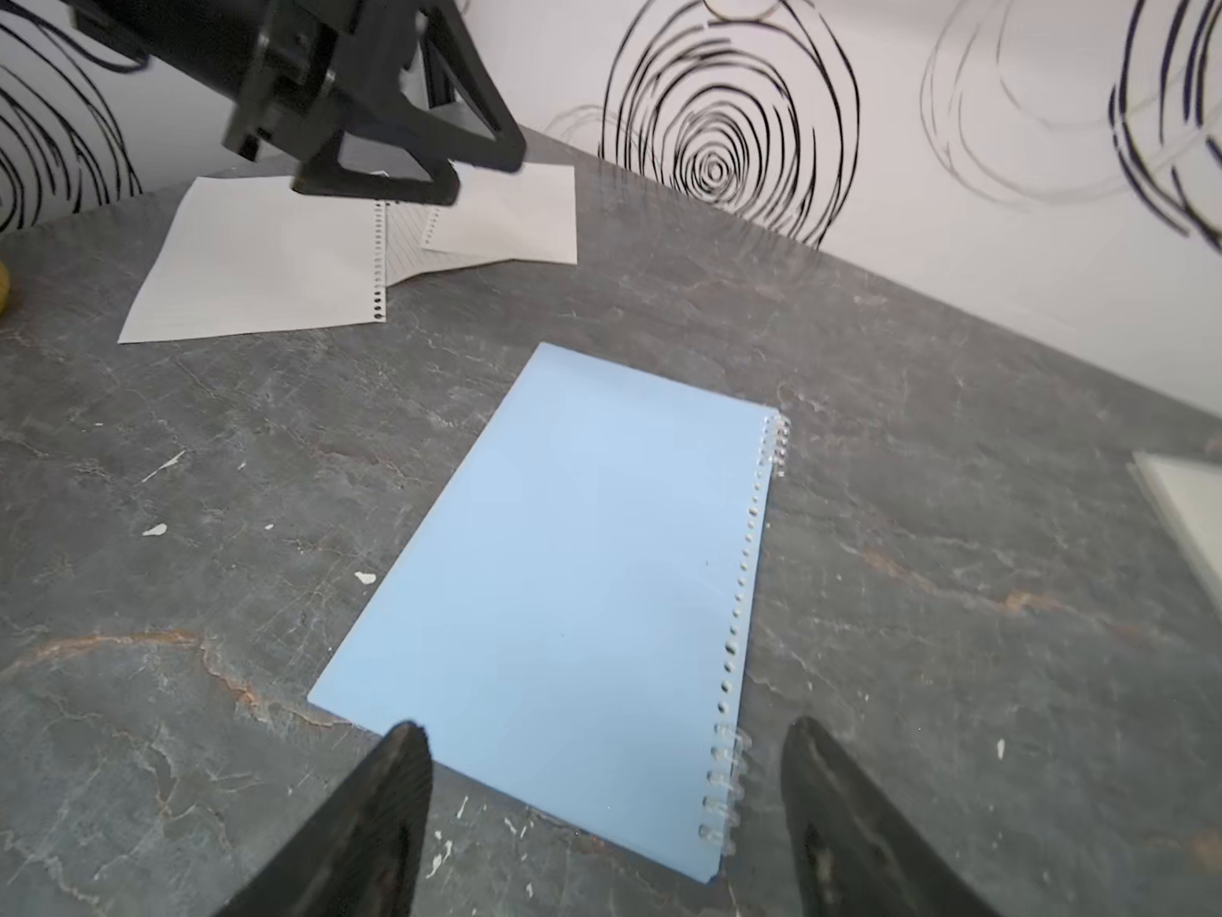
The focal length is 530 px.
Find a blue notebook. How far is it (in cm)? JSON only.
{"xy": [551, 630], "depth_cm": 26.7}
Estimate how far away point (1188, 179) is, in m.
0.41
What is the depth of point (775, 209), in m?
0.60
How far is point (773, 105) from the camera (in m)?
0.56
